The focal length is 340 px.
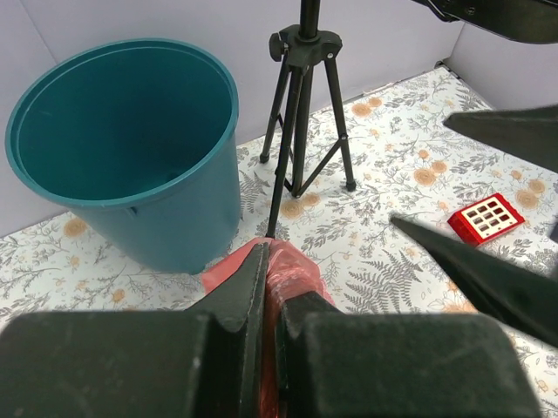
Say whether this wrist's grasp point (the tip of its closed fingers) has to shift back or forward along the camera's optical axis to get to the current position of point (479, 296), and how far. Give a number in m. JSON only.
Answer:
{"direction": "forward", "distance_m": 0.029}

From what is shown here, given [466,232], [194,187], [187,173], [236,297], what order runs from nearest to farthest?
[236,297]
[187,173]
[194,187]
[466,232]

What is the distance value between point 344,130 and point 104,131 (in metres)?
0.340

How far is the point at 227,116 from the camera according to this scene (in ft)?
1.371

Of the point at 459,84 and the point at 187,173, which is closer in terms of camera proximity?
the point at 187,173

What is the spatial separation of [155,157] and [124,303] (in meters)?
0.239

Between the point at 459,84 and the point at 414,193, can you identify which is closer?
the point at 414,193

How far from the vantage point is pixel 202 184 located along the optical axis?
1.173 feet

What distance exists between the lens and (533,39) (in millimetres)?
174

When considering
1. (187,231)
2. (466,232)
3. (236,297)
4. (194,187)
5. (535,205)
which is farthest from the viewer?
(535,205)

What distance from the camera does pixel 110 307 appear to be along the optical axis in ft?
1.749

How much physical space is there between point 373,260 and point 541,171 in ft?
1.279

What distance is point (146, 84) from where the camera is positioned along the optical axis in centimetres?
46.5

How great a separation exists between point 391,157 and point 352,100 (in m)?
0.169

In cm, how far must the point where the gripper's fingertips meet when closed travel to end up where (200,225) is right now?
29.3

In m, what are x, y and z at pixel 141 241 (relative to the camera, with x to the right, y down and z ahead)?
(-0.154, 0.035, 0.403)

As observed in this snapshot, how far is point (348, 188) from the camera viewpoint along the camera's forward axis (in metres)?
0.629

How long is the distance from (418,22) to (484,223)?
0.423 m

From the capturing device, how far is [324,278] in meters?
0.550

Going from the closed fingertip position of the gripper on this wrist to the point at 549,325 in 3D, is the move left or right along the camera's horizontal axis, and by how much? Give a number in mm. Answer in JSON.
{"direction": "right", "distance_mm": 105}

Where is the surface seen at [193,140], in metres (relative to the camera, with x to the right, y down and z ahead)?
(-0.123, -0.112, 0.534)

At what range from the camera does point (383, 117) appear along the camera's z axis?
723 mm

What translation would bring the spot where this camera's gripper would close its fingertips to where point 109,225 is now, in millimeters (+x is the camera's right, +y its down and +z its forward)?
(-170, -4, 209)

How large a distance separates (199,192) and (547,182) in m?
0.653

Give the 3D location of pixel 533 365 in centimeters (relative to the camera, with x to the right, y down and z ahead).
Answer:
(2.3, 1.4, 3.0)

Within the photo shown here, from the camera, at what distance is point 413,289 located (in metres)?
0.537

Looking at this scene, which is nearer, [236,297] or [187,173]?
[236,297]
